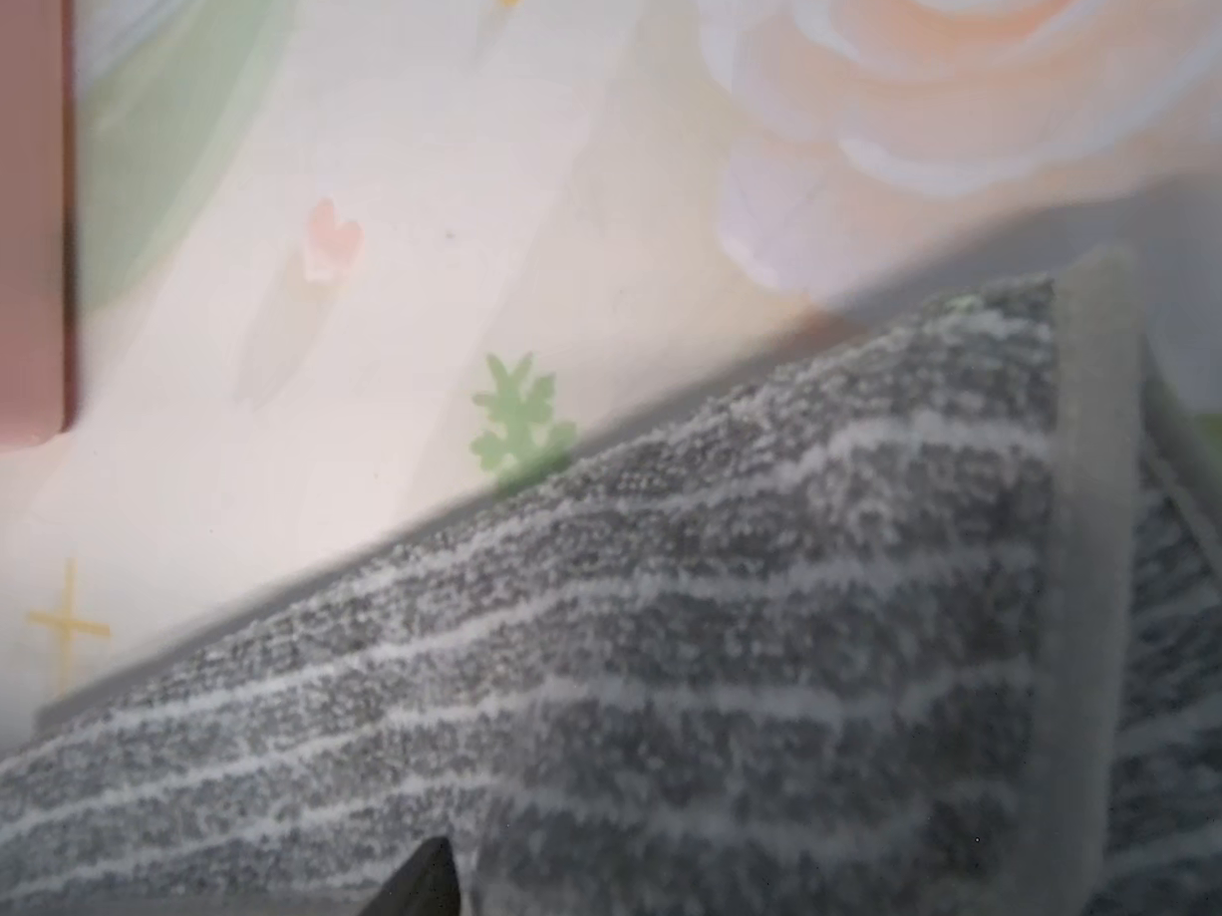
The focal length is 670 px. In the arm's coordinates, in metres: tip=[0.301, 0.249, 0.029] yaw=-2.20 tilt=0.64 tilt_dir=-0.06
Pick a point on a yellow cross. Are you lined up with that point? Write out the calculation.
Yellow cross: pixel (60, 621)
Where the gripper would land, going straight down: (713, 805)
Offset right in the picture ≈ -0.174 m
Offset up in the picture ≈ 0.018 m
Picture right, in the arm's axes = (cos(yaw), sin(yaw)) = (cos(-2.20), sin(-2.20)) = (-0.589, -0.808)
Picture up, in the arm's axes = (-sin(yaw), cos(yaw)) = (0.808, -0.589)
Move = offset right × picture right + offset up × picture up = -0.174 × (-0.589, -0.808) + 0.018 × (0.808, -0.589) = (0.117, 0.130) m
Target = tip + move = (0.301, 0.249) + (0.117, 0.130) = (0.418, 0.379) m
Distance to move = √(0.117² + 0.130²) = 0.175 m
Lined up (within 0.02 m)? 0.175 ≥ 0.02, so no
